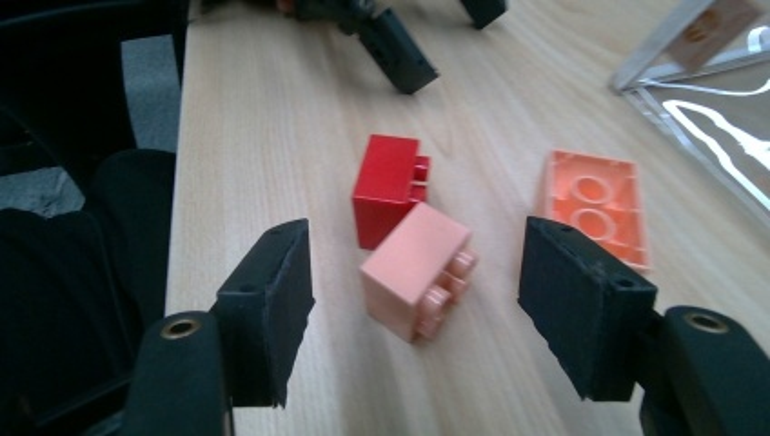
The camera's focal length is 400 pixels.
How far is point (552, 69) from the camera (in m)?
0.22
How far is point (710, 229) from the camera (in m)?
0.16
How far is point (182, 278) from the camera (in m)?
0.15
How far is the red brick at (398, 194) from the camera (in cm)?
14.3
